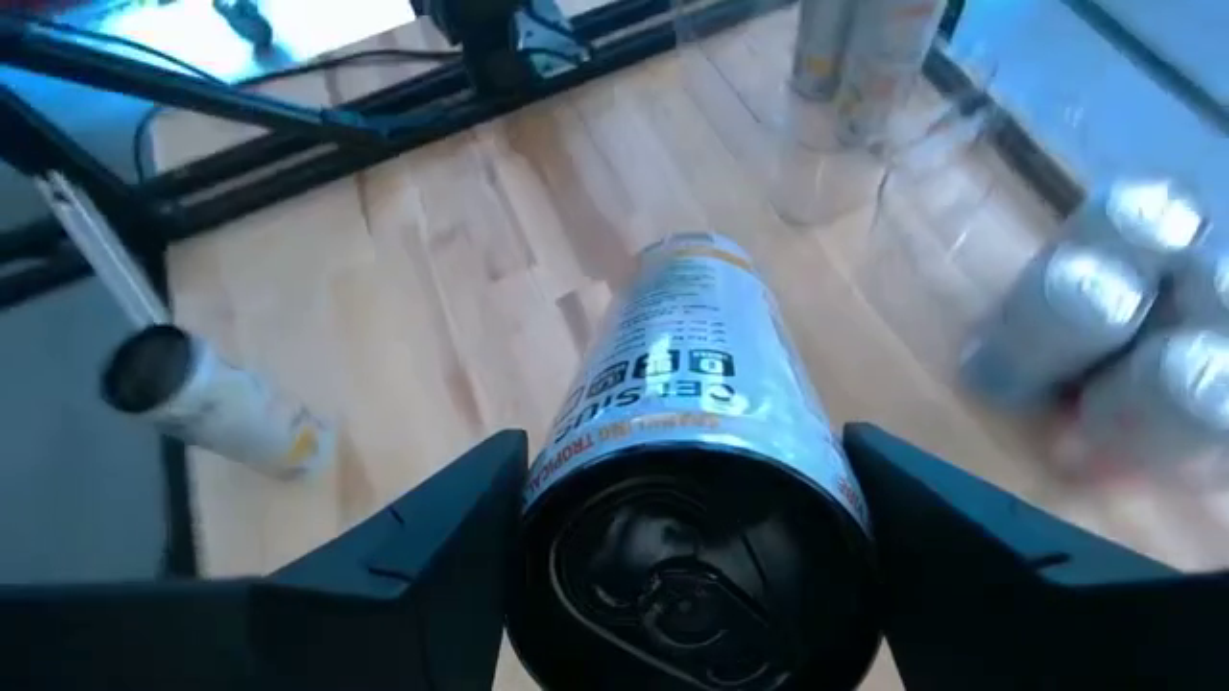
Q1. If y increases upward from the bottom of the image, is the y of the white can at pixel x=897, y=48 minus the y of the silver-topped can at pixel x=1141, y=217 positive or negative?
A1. positive

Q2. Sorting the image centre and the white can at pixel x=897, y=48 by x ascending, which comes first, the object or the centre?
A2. the centre

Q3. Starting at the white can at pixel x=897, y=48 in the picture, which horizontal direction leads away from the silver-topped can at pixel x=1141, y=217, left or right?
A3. left

